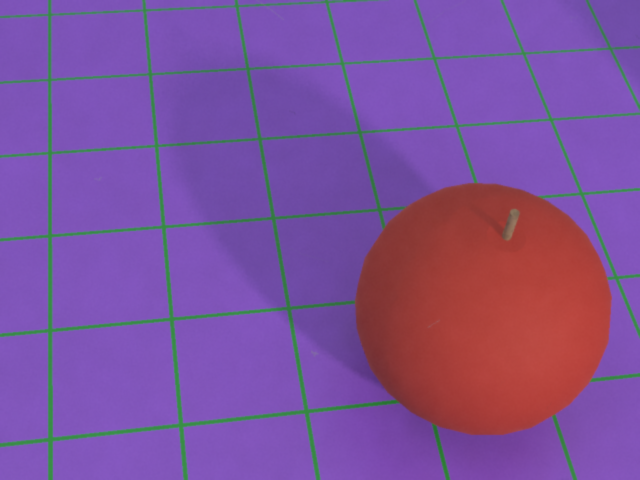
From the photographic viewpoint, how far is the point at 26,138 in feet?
1.223

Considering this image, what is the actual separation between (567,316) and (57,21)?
0.821 ft

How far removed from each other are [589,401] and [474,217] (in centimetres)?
8.5

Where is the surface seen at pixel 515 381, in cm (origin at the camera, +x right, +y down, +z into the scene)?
(5.1, 3.7, 26.7)

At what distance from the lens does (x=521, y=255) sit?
0.883ft

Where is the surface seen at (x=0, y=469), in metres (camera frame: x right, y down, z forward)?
(-0.092, 0.066, 0.294)

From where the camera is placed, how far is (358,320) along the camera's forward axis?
0.293 meters

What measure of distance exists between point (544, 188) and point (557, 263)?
111 millimetres

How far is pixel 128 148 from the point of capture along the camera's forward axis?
14.70 inches

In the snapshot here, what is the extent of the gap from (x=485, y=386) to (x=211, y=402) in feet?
0.294

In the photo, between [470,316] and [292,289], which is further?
[292,289]

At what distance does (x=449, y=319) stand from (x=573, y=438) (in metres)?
0.077

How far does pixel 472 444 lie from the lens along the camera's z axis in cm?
31.0

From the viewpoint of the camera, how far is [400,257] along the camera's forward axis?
0.278 m

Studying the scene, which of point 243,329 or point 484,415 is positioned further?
point 243,329

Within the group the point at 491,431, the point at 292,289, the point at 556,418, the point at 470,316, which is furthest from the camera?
the point at 292,289

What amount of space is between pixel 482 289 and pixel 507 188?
0.040 metres

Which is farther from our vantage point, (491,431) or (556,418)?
(556,418)

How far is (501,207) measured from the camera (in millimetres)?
280

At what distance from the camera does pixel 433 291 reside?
0.268m

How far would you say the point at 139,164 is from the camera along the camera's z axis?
369 mm

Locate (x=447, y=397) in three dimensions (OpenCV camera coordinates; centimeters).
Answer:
(3.4, 4.2, 27.3)

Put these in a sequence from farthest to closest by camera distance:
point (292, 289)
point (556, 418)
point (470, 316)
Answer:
point (292, 289), point (556, 418), point (470, 316)
